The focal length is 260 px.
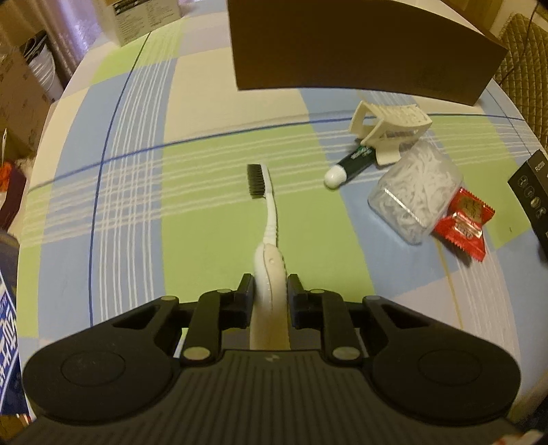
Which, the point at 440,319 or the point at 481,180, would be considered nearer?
the point at 440,319

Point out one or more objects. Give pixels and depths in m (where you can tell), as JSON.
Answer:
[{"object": "toothbrush", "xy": [271, 219], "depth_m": 0.188}, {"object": "cardboard box", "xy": [360, 48], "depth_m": 0.202}, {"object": "shiny red foil sachet", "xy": [466, 223], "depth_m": 0.160}, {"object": "cream plastic clip", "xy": [390, 132], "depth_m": 0.182}, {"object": "clear glossy tub", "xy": [416, 192]}]

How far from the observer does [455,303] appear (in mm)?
159

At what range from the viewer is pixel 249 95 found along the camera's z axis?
24.8 cm

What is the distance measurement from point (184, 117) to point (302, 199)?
14.7 cm

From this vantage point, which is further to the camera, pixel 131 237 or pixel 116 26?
pixel 116 26

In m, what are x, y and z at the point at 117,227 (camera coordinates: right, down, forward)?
(-0.130, 0.007, 0.188)

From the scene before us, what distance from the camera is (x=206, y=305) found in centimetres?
8.8

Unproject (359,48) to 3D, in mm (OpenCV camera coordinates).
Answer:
(87, -170, 202)

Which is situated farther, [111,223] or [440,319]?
[111,223]

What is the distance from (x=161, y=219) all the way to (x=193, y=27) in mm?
356

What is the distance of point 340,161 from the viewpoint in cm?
20.3

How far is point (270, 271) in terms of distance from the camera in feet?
0.481

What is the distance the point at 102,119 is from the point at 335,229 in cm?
28.4

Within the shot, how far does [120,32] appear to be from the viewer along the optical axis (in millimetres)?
292

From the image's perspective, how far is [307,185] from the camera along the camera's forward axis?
0.204 m

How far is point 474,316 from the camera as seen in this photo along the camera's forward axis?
0.501 ft

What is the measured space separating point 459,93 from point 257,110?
0.274 m
